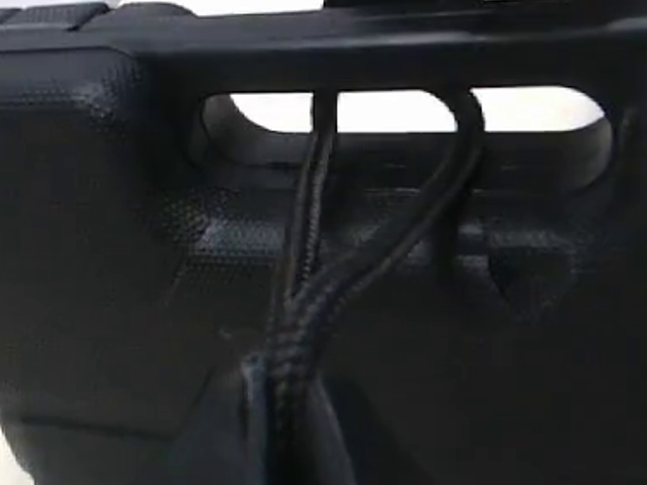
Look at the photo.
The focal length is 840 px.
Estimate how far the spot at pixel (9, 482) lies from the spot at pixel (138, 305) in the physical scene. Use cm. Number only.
25.3
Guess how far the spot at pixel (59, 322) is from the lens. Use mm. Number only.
181
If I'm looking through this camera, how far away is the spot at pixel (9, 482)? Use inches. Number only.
15.0
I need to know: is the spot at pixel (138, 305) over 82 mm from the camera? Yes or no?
Yes.
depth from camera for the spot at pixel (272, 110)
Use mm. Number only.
500
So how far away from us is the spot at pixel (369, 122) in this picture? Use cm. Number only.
47.6
